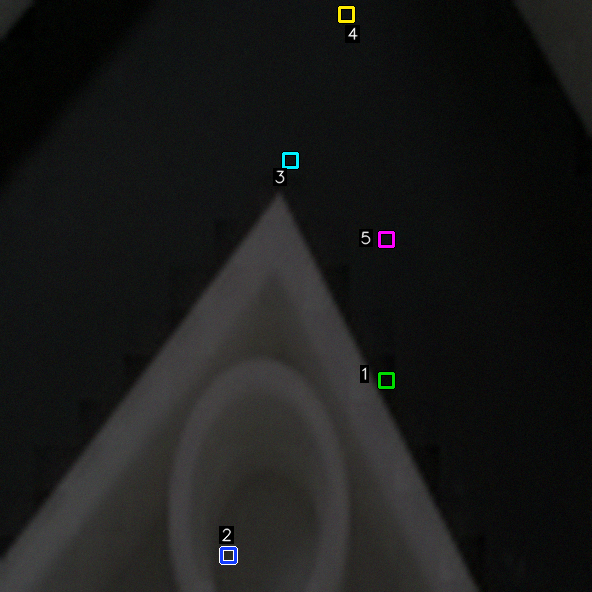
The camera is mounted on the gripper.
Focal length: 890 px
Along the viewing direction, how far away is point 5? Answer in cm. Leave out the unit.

19.8

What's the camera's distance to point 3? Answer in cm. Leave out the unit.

20.2

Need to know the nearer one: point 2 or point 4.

point 2

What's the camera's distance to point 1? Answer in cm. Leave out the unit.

19.1

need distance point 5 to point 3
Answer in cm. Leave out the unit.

2.4

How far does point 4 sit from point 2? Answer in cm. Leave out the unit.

7.8

